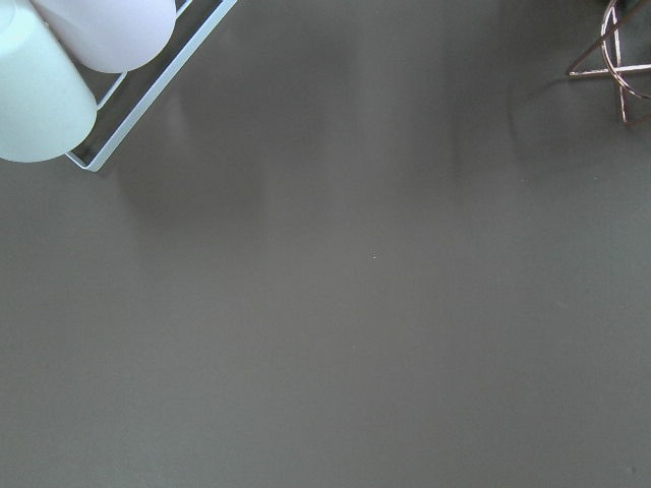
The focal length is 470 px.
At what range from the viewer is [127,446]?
0.385 meters

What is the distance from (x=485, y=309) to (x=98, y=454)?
1.096 ft

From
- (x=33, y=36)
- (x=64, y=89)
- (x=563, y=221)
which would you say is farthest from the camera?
(x=563, y=221)

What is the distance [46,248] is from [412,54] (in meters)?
0.337

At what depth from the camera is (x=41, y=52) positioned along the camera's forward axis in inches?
9.89

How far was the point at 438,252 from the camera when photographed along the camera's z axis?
370 millimetres

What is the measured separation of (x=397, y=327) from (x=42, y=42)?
0.295 meters

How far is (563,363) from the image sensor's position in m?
0.363

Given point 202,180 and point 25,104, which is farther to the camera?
point 202,180

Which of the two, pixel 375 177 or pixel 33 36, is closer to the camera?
pixel 33 36

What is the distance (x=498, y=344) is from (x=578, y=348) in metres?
0.060

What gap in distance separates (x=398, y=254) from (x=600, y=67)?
0.212 meters

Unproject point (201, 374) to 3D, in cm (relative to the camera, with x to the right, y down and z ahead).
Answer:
(-10.0, 10.3, 38.1)

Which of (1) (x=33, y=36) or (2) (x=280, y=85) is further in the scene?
(2) (x=280, y=85)

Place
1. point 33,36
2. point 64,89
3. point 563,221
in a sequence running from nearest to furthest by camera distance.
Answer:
point 33,36
point 64,89
point 563,221

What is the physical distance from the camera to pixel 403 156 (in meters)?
0.372

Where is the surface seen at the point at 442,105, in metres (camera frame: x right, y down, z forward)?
(0.092, -0.111, 0.371)

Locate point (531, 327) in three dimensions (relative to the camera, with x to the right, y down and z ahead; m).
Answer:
(0.158, 0.063, 0.365)

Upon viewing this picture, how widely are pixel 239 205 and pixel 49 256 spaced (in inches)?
6.48

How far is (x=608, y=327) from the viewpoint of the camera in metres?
0.361

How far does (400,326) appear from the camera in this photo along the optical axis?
37.1 cm

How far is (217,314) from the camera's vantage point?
38.1 cm

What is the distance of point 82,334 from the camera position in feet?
1.273
